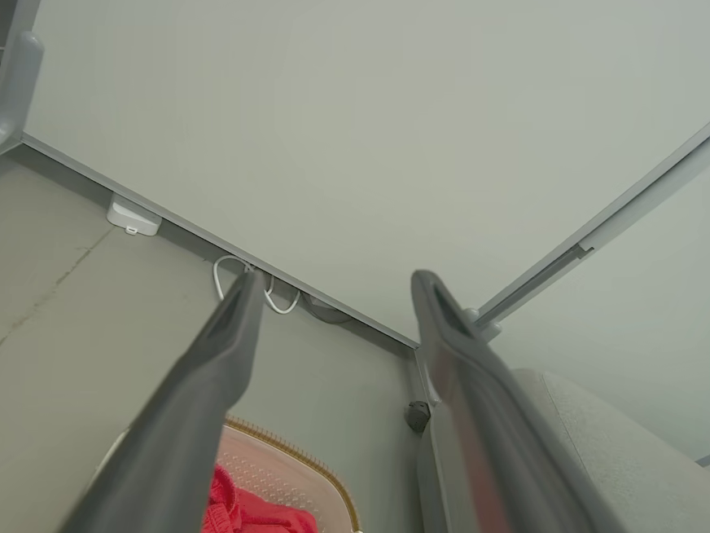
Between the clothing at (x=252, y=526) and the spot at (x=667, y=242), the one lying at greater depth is the spot at (x=667, y=242).
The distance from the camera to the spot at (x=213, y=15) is 55.5 centimeters.
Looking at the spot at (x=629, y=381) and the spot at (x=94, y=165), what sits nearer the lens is the spot at (x=94, y=165).
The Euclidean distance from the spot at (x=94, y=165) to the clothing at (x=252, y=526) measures 63.6 centimeters.
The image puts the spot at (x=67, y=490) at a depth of 44.5 centimeters.
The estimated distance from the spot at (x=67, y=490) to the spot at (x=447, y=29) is 77.7 centimeters.
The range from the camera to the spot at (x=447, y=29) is 57.4 centimeters.
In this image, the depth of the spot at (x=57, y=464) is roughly 45.5 centimeters.
